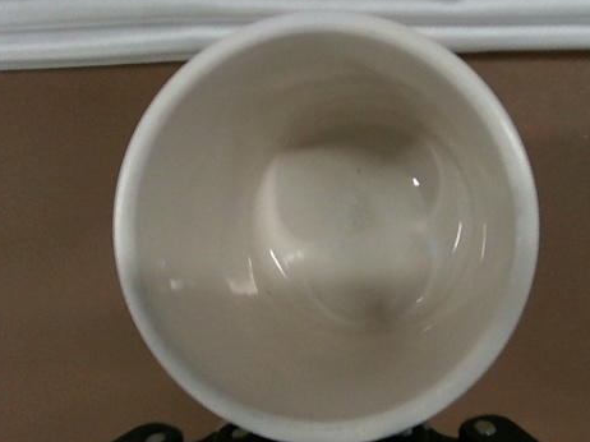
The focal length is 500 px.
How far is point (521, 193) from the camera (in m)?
0.095
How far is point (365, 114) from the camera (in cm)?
15.2
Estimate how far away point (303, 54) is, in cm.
11.1
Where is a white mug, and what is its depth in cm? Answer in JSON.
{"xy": [325, 210], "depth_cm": 17.3}
